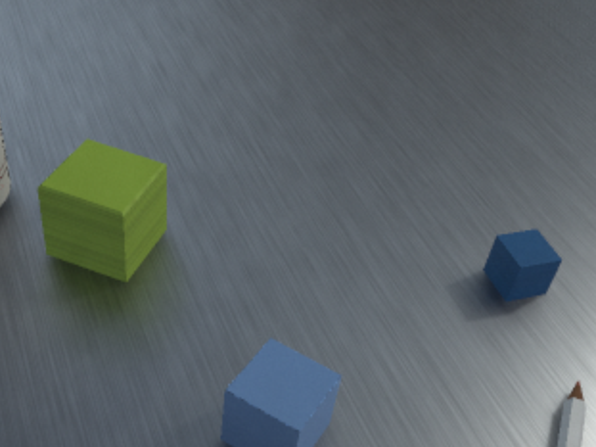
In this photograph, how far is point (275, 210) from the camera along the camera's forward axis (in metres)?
0.426

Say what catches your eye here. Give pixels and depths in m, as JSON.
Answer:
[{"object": "block", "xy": [278, 407], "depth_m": 0.288}]

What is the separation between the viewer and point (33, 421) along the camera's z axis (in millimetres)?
308

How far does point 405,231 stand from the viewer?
42.5 centimetres

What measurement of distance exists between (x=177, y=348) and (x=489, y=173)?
0.738 ft

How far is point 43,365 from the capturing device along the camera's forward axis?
329mm

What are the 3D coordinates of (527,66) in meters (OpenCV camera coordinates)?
(0.161, -0.109, 0.580)

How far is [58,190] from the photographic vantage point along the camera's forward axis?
13.81 inches

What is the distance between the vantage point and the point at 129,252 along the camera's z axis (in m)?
0.363

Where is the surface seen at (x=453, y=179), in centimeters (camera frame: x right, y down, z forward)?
(8.9, -2.5, 46.6)

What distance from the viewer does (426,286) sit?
0.395 metres

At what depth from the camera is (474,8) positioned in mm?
640
